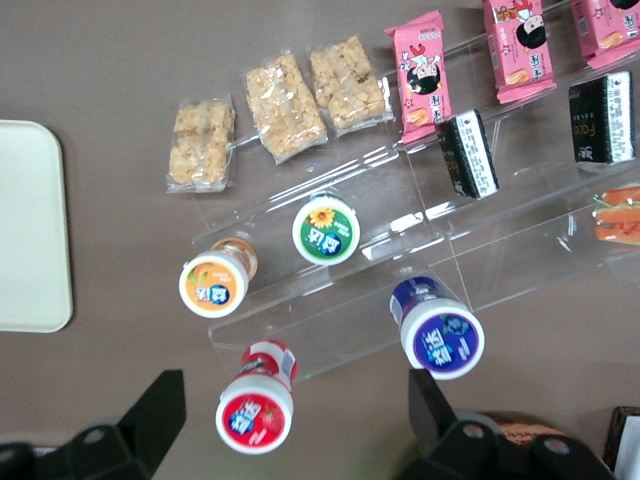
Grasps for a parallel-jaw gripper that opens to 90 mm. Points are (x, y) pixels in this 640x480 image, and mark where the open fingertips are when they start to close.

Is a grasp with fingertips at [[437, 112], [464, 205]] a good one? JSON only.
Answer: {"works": true}

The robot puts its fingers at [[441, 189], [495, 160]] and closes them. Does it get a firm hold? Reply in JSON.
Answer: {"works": true}

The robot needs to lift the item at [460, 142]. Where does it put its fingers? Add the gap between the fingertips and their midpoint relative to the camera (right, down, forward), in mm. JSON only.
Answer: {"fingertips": [[432, 167], [493, 145]], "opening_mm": 59, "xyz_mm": [128, -78, 356]}

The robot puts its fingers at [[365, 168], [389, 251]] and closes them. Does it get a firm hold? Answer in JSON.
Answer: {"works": false, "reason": "misses"}

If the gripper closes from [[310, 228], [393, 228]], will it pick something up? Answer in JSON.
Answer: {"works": false, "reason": "finger_hits_object"}

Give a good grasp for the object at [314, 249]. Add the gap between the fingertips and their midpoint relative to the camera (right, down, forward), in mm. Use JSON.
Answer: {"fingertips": [[284, 226], [368, 226]], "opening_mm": 74, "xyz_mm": [2, -12, 341]}

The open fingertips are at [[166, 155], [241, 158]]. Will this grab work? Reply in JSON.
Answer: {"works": true}

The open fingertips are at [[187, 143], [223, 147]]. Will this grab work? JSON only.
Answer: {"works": false, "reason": "too_narrow"}

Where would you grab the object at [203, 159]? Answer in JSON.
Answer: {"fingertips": [[167, 143], [243, 147]]}

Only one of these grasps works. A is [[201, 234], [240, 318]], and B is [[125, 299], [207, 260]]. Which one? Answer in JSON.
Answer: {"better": "A", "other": "finger_hits_object"}

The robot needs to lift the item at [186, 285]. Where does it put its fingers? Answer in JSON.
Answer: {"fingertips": [[192, 245], [233, 315]]}

